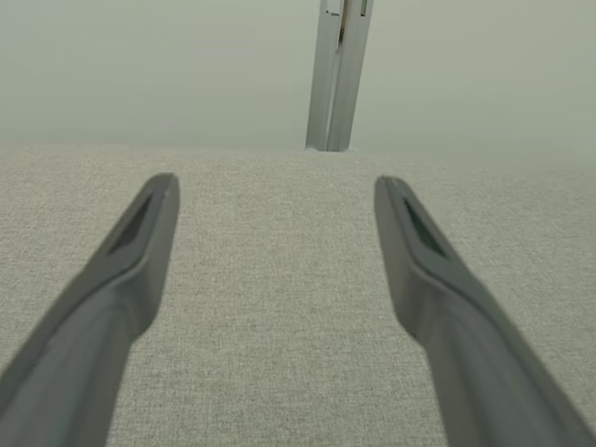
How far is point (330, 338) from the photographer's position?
0.293 m

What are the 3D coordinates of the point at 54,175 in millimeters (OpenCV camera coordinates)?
(-220, -43, 420)

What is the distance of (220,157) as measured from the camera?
48.4 cm

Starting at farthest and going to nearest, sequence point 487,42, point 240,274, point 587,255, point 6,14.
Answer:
point 487,42
point 6,14
point 587,255
point 240,274

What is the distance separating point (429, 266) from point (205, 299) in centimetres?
23.5

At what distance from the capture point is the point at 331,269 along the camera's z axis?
0.340 meters

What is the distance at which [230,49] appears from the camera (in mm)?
737

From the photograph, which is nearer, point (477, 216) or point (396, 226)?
point (396, 226)

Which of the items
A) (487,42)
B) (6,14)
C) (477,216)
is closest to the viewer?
(477,216)

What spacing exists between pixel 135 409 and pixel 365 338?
132 mm

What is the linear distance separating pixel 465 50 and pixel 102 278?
32.51 inches

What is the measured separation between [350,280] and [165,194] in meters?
0.249

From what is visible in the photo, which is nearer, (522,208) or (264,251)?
(264,251)

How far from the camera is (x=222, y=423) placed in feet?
0.799

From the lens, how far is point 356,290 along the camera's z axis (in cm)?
32.6

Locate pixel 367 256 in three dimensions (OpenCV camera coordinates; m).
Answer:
(0.050, 0.023, 0.358)

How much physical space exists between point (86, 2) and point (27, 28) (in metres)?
0.104

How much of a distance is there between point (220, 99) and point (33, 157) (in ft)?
1.253

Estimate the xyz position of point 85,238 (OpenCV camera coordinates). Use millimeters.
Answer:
(-154, 11, 342)

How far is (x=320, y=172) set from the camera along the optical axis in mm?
476

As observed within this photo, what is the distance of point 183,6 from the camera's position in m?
0.692

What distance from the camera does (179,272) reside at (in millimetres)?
322

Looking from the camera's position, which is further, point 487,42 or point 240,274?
point 487,42
